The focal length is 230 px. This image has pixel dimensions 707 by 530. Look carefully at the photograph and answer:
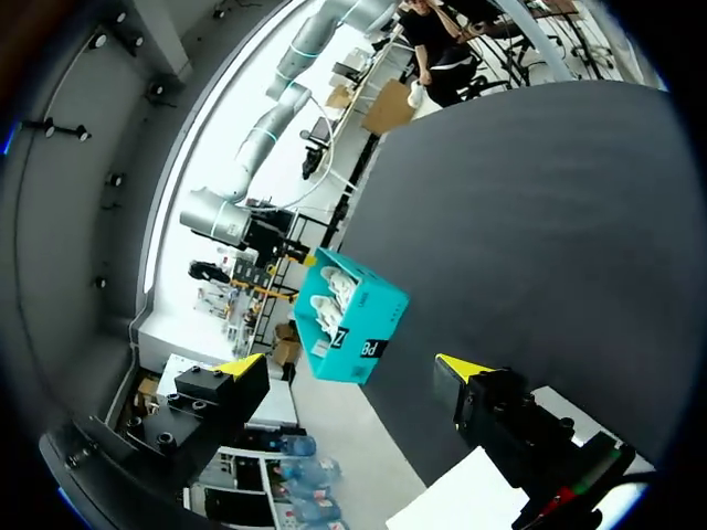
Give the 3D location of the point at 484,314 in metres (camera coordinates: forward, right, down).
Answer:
(0.381, 0.249, 0.081)

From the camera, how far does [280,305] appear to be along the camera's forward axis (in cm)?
359.3

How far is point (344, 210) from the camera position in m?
3.399

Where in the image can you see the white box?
[463,497]

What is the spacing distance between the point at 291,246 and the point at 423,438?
54.8 centimetres

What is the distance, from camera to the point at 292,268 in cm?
352.5

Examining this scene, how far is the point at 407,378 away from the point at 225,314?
3566 mm

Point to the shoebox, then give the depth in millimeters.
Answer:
(355, 319), 532 millimeters

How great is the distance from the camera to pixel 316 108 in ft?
9.275

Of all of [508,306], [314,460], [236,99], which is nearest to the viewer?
[508,306]

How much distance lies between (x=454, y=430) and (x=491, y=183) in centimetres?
52.5

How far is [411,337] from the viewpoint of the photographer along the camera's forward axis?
0.530 metres

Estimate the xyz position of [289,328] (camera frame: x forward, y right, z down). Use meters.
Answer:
(3.644, -1.000, 0.946)

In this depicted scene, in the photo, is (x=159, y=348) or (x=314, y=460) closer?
(x=314, y=460)

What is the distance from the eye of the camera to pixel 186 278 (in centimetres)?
294.9

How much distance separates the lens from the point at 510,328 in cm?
32.3

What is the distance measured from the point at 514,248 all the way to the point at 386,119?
9.140ft

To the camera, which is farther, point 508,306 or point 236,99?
point 236,99

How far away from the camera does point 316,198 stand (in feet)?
10.672
